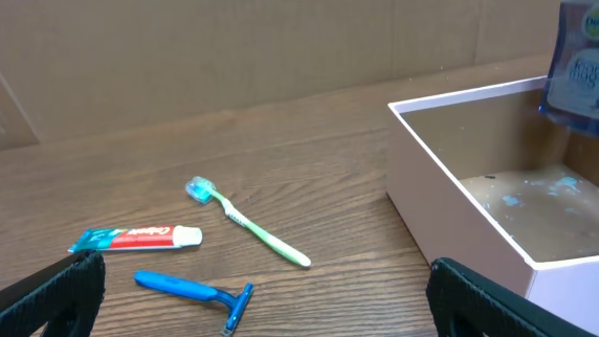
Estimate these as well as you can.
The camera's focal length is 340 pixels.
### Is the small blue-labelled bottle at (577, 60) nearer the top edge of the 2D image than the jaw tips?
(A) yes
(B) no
A

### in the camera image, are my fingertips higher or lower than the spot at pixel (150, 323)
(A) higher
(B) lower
A

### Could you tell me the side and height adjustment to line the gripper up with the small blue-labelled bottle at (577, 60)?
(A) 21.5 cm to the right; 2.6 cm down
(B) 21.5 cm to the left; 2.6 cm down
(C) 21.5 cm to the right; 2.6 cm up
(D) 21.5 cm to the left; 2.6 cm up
C

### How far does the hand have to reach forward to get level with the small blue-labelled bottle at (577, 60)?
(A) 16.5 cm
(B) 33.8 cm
A

